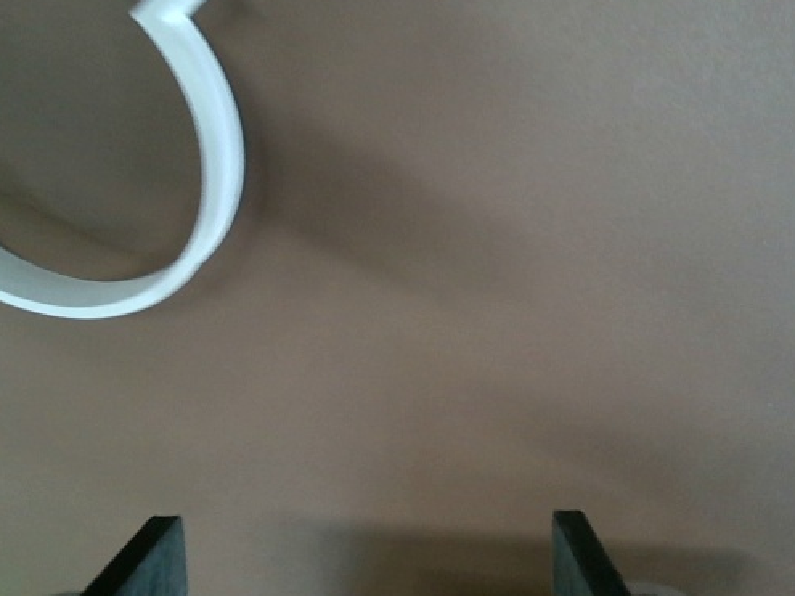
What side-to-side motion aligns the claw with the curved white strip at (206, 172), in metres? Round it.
left: 0.07 m
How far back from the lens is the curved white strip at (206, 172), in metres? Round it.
0.26 m
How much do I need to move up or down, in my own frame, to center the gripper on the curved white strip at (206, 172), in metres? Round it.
up: 0.10 m
